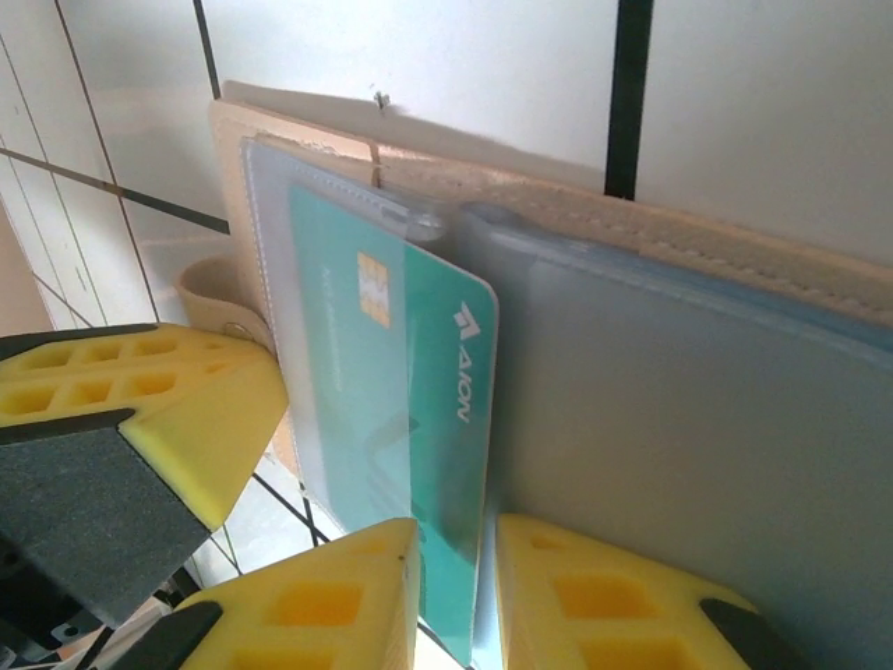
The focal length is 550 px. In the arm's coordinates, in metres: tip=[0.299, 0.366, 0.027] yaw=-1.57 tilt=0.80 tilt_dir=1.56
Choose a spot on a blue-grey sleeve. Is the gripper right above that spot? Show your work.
Blue-grey sleeve: at (698, 420)
Going straight down, the gripper lands at: (471, 534)
Offset right in the picture ≈ 0.032 m
Offset up in the picture ≈ 0.037 m
Picture right, in the arm's axes = (cos(yaw), sin(yaw)) = (cos(-1.57), sin(-1.57)) = (0.001, -1.000)
Picture up, in the arm's axes = (-sin(yaw), cos(yaw)) = (1.000, 0.001)
Move = offset right × picture right + offset up × picture up = 0.032 × (0.001, -1.000) + 0.037 × (1.000, 0.001) = (0.037, -0.032) m
New position = tip + move = (0.299, 0.366) + (0.037, -0.032) = (0.336, 0.334) m
Distance to move = √(0.037² + (-0.032)²) = 0.049 m
Lined up (within 0.02 m)? 0.049 ≥ 0.02, so no
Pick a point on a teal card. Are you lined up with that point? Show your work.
Teal card: at (420, 378)
Going straight down, the gripper lands at: (471, 534)
Offset right in the picture ≈ -0.011 m
Offset up in the picture ≈ 0.027 m
Picture right, in the arm's axes = (cos(yaw), sin(yaw)) = (cos(-1.57), sin(-1.57)) = (0.001, -1.000)
Picture up, in the arm's axes = (-sin(yaw), cos(yaw)) = (1.000, 0.001)
Move = offset right × picture right + offset up × picture up = -0.011 × (0.001, -1.000) + 0.027 × (1.000, 0.001) = (0.027, 0.011) m
New position = tip + move = (0.299, 0.366) + (0.027, 0.011) = (0.326, 0.377) m
Distance to move = √(0.027² + 0.011²) = 0.029 m
Lined up (within 0.02 m)? 0.029 ≥ 0.02, so no
